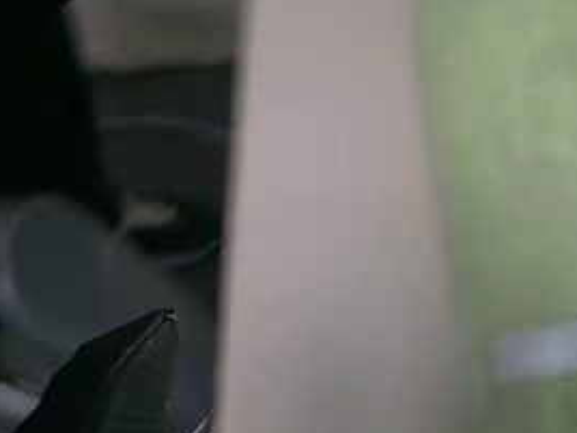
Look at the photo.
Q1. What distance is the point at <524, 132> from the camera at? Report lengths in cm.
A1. Around 28.0 centimeters.

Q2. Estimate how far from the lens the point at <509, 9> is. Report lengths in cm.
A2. About 32.0 centimeters from the camera.

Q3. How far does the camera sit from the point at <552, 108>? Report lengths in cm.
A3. 28.4 centimeters from the camera.

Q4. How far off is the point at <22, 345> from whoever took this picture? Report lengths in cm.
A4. It's about 43.2 centimeters away.

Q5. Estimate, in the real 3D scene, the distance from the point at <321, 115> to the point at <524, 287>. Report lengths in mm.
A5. Approximately 104 millimeters.

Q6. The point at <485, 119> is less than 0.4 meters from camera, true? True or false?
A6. True

